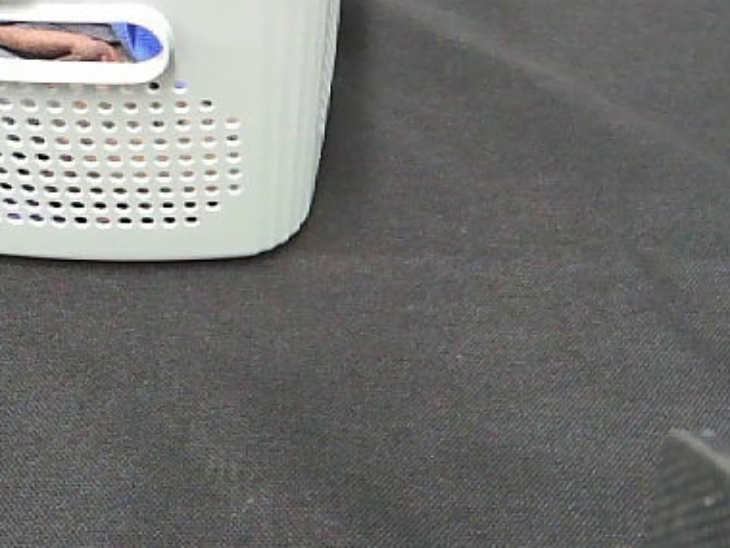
Q: Point (x=694, y=481) from the brownish cloth at (x=45, y=41), distance?
A: Approximately 432 millimetres
Q: Estimate, in the real 3D scene, the distance from point (x=362, y=408) to point (x=375, y=45).
A: Approximately 257 millimetres
Q: Depth of the brownish cloth at (x=45, y=41) from the viewer?
A: Approximately 471 millimetres
Q: How far is point (x=554, y=245) from point (x=244, y=70)?
A: Approximately 196 millimetres
Q: How far apart, point to point, are point (x=513, y=300) and point (x=116, y=224)?
A: Approximately 190 millimetres
Q: closer to camera: point (x=362, y=408) or point (x=554, y=245)?
A: Point (x=362, y=408)
